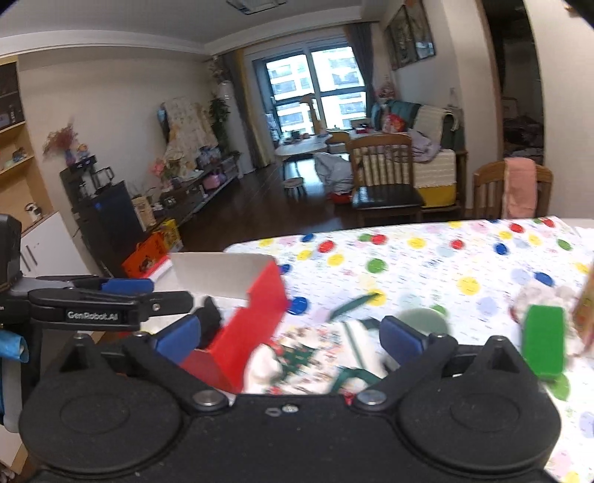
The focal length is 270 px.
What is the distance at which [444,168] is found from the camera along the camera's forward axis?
1.691 meters

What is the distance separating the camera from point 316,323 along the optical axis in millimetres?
457

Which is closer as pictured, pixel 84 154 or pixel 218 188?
pixel 84 154

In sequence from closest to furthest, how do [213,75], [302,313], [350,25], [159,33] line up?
[302,313], [159,33], [350,25], [213,75]

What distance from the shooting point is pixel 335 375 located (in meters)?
0.346

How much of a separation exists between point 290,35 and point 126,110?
3.074 m

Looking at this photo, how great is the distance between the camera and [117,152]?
2326 mm

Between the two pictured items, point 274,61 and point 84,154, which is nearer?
point 84,154

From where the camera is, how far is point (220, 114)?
4.083 metres

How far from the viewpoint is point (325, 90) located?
14.076 ft

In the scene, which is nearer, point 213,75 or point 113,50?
point 113,50

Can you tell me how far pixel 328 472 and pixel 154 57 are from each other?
427.4 centimetres

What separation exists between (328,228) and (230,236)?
979 millimetres

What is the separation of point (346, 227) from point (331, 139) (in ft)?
7.972

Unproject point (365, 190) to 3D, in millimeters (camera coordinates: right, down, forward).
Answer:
(498, -427, 1769)

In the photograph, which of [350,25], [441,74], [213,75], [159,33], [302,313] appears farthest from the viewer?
[213,75]

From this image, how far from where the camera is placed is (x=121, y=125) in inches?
92.64

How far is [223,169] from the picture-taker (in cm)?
400.5

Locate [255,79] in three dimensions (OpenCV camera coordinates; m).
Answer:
(-0.640, -3.168, 4.288)

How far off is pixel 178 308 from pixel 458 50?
89.26 inches

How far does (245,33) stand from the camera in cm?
338.9

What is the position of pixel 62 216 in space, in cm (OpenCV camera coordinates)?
(-193.6, -32.5, 174.9)

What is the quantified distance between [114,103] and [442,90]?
3243 mm
